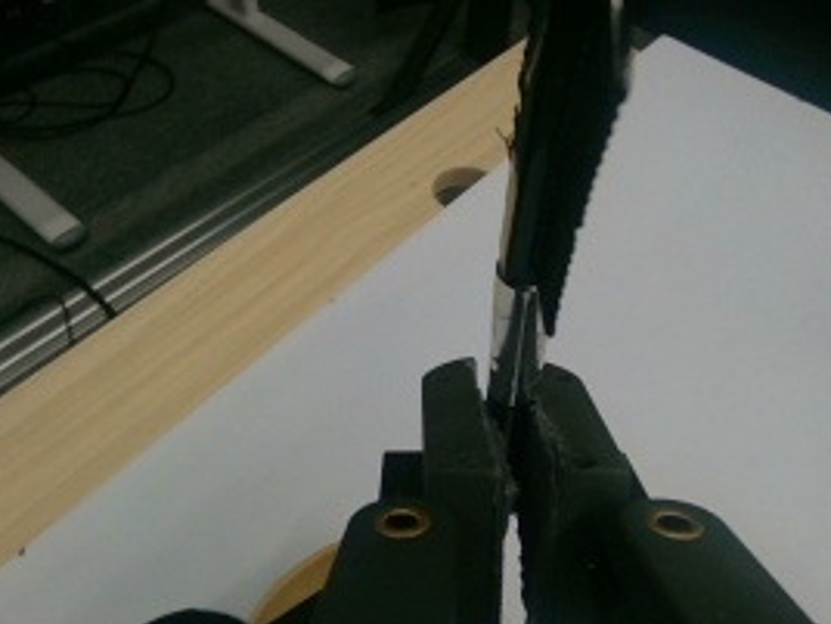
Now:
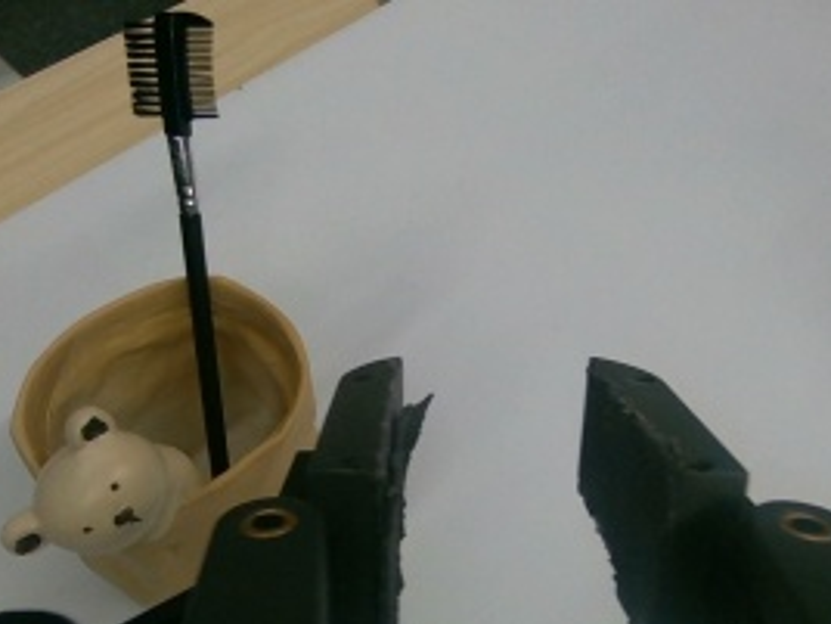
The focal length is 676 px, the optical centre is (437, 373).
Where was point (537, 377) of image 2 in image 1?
hidden
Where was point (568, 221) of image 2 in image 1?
[634, 414]
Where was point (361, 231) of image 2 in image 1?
hidden
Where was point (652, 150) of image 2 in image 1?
[699, 336]
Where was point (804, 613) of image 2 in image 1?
on the gripper
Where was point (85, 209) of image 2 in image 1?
[210, 436]
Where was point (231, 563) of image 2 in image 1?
on the gripper
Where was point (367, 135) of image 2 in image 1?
[446, 343]
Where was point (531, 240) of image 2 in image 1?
hidden
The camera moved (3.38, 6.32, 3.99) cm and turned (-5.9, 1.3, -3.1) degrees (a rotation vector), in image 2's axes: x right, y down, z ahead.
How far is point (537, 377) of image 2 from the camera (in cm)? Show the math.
Match in image 1: hidden, so can't triangulate
Depth ≈ 28.3 cm
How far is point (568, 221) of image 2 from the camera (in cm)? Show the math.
Match in image 1: (634, 414)
Lens distortion: small
Corrected for the turn = (634, 414) rotated by (5.9, -1.3, 3.1) degrees = (617, 354)
Disparity in y = 354 - 221 = 133 px
Pixels from centre = 354 - 373 = -19 px
Depth = (focal length × move down - pixels from centre × move ahead) / disparity = (676 × 6.32 - (-19) × 3.99) / 133 = (4272.32 - (-75.81)) / 133 = 4348.13 / 133 = 32.7 cm
